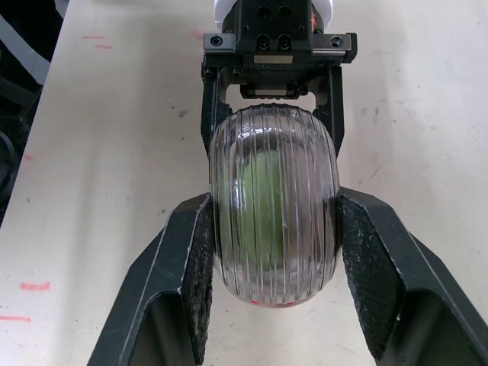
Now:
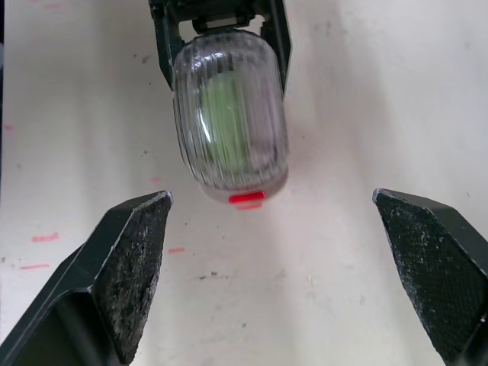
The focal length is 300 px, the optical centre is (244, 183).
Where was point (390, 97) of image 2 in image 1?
[435, 198]
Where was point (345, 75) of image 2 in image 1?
[389, 167]
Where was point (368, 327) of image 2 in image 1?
out of view
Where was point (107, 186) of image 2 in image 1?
[115, 241]
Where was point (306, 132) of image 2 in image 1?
hidden
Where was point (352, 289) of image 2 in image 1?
out of view
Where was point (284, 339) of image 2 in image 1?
out of view
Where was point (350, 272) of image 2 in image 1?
out of view
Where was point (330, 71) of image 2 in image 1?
[373, 159]
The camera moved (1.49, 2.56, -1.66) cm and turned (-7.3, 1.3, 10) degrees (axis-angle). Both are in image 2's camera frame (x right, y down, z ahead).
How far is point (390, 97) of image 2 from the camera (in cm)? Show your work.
In image 1: (435, 198)
Lens distortion: small
Corrected for the turn = (435, 198) rotated by (7.3, -1.3, -10) degrees = (424, 127)
Parallax in x = 424 - 390 = 34 px
Pixels from centre = 424 - 244 = 180 px
Depth = (focal length × move right - pixels from centre × move ahead) / parallax = (300 × 1.49 - 180 × (-1.66)) / 34 = (447 - (-298.8)) / 34 = 745.8 / 34 = 21.9 cm
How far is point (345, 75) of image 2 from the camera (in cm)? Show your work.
In image 1: (389, 167)
Lens distortion: small
Corrected for the turn = (389, 167) rotated by (7.3, -1.3, -10) degrees = (375, 104)
Parallax in x = 375 - 345 = 30 px
Pixels from centre = 375 - 244 = 131 px
Depth = (focal length × move right - pixels from centre × move ahead) / parallax = (300 × 1.49 - 131 × (-1.66)) / 30 = (447 - (-217.46)) / 30 = 664.46 / 30 = 22.1 cm
